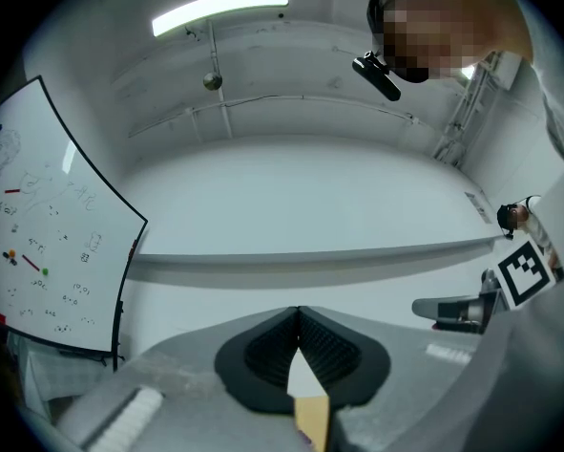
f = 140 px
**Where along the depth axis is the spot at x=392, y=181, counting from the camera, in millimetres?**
About 1030 millimetres from the camera.

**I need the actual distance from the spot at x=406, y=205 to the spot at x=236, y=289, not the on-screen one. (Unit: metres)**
Just about 1.302 metres.

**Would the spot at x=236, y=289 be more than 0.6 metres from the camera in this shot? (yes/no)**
Yes.

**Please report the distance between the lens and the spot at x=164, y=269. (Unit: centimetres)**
I'd estimate 83.4 centimetres.

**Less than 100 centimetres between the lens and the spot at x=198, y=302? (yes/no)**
Yes.

